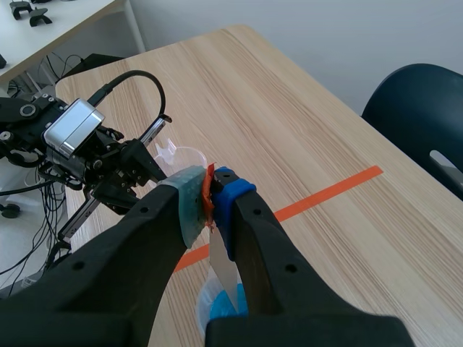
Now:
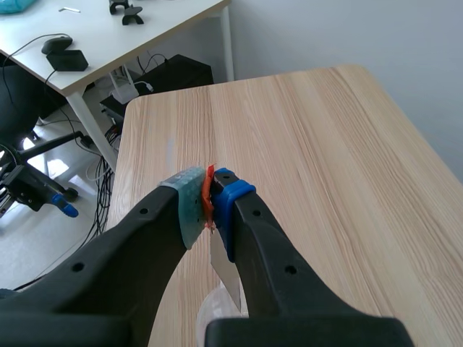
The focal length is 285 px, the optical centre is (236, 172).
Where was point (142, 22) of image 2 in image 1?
[50, 22]
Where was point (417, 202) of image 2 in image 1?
[292, 100]
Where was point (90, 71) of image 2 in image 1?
[10, 68]
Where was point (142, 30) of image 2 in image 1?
[52, 28]
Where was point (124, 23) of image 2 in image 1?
[32, 25]
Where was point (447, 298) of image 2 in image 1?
[315, 145]
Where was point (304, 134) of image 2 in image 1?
[209, 77]
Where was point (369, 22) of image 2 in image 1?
out of view
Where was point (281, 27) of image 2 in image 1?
[180, 10]
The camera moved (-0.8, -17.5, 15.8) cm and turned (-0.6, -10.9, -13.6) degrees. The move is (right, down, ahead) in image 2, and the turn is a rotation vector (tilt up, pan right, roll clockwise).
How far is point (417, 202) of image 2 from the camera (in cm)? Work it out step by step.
Same point in image 1: (292, 100)
Lens distortion: small
With the camera's turn undone = (292, 100) rotated by (0.6, 10.9, 13.6) degrees = (368, 115)
Parallax in y = 115 - 202 = -87 px
Pixels from centre = 115 - 172 = -57 px
Depth = (focal length * move down - pixels from centre * move ahead) / parallax = (285 * (-17.5) - (-57) * 15.8) / (-87) = (-4987.5 - (-900.6)) / (-87) = -4086.9 / (-87) = 47.0 cm
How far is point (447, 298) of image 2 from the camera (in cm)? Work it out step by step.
Same point in image 1: (315, 145)
Lens distortion: small
With the camera's turn undone = (315, 145) rotated by (0.6, 10.9, 13.6) degrees = (382, 167)
Parallax in y = 167 - 298 = -131 px
Pixels from centre = 167 - 172 = -5 px
Depth = (focal length * move down - pixels from centre * move ahead) / parallax = (285 * (-17.5) - (-5) * 15.8) / (-131) = (-4987.5 - (-79)) / (-131) = -4908.5 / (-131) = 37.5 cm
